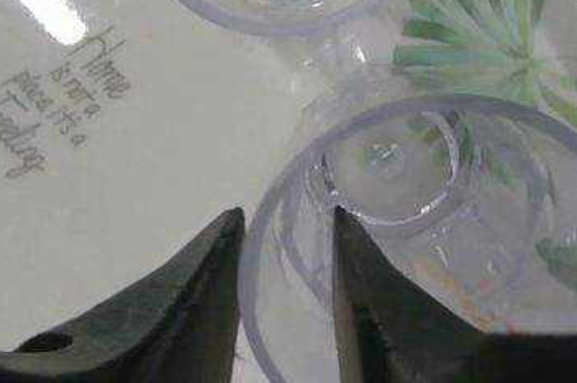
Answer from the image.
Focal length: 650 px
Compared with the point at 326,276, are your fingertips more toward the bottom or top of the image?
The fingertips are closer to the top edge than the point at 326,276.
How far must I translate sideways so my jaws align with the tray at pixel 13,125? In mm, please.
Should be 96 millimetres left.
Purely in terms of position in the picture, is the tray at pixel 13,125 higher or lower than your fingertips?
In the picture, the tray at pixel 13,125 appears higher than the fingertips.
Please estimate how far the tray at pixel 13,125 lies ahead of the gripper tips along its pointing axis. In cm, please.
Close to 6.4 centimetres.
